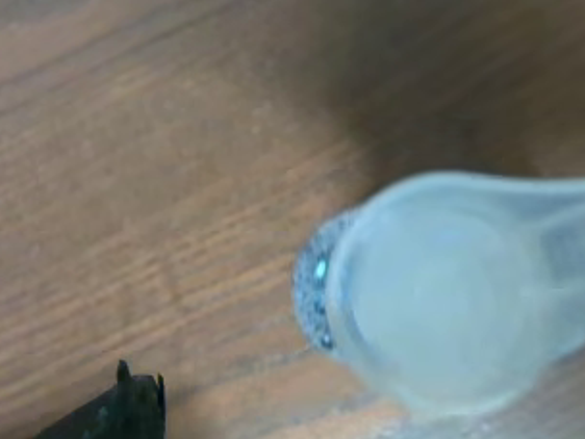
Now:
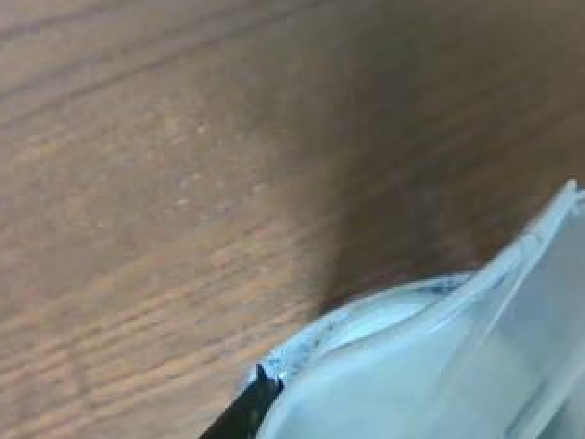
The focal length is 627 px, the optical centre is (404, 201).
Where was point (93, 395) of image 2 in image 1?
[185, 301]
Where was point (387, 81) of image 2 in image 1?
[435, 12]
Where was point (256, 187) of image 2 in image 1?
[321, 112]
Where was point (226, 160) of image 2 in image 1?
[293, 90]
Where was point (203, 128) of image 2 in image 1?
[271, 62]
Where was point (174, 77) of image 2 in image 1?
[242, 19]
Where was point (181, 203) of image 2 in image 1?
[255, 129]
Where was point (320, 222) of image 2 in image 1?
[380, 140]
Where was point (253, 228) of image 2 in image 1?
[320, 148]
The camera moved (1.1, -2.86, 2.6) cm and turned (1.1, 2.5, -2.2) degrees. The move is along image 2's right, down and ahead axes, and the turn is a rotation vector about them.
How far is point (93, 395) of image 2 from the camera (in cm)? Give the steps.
Same point in image 1: (185, 301)
Lens distortion: small
With the camera's turn undone = (185, 301) rotated by (-1.1, -2.5, 2.2) degrees = (149, 306)
Parallax in y = 306 - 395 = -89 px
Pixels from centre = 306 - 201 = 105 px
Depth = (focal length · move down - pixels from centre · move ahead) / parallax = (627 · (-2.86) - 105 · 2.6) / (-89) = (-1793.22 - 273) / (-89) = -2066.22 / (-89) = 23.2 cm
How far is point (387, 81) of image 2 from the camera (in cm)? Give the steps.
Same point in image 1: (435, 12)
Lens distortion: small
With the camera's turn undone = (435, 12) rotated by (-1.1, -2.5, 2.2) degrees = (414, 26)
Parallax in y = 26 - 81 = -55 px
Pixels from centre = 26 - 201 = -175 px
Depth = (focal length · move down - pixels from centre · move ahead) / parallax = (627 · (-2.86) - (-175) · 2.6) / (-55) = (-1793.22 - (-455)) / (-55) = -1338.22 / (-55) = 24.3 cm
